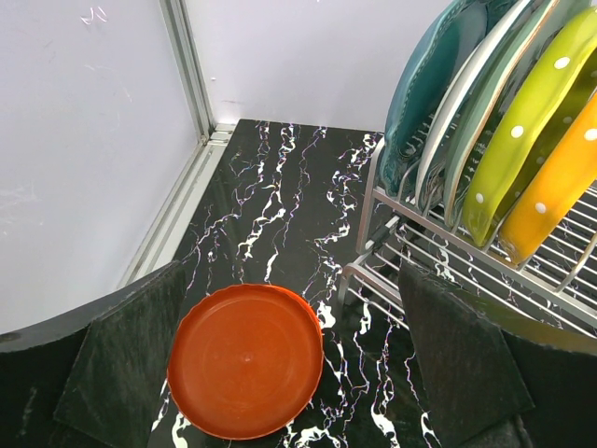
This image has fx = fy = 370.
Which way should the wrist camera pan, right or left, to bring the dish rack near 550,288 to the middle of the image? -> right
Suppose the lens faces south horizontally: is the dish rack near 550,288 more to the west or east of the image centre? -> west
